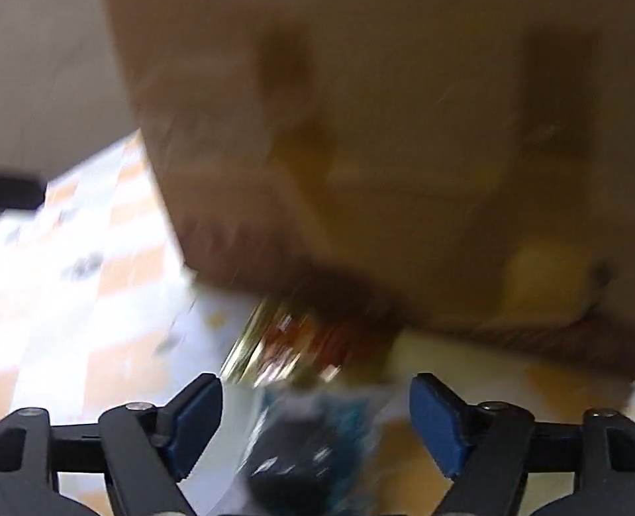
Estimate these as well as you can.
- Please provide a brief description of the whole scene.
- A black gripper with two open jaws is seen from above, facing a shiny gold and red item and a clear plastic package with dark and blue contents. A large brown object resembling a cardboard box, with strips of tape on it, fills much of the upper part of the view. The surface beneath has a pale pattern with orange squares, and the image is somewhat blurred.
- how far away is the point near (19, 326) from the camera in this shot
Use a full sentence.
- The estimated depth of the point near (19, 326) from the camera is 12.5in.
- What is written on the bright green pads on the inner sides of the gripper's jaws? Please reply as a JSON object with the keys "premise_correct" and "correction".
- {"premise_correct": false, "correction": "The pads on the inner sides of the jaws are dark blue, not bright green, and no writing is visible on them."}
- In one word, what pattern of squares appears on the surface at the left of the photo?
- Checkered
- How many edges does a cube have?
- A cube has twelve edges.
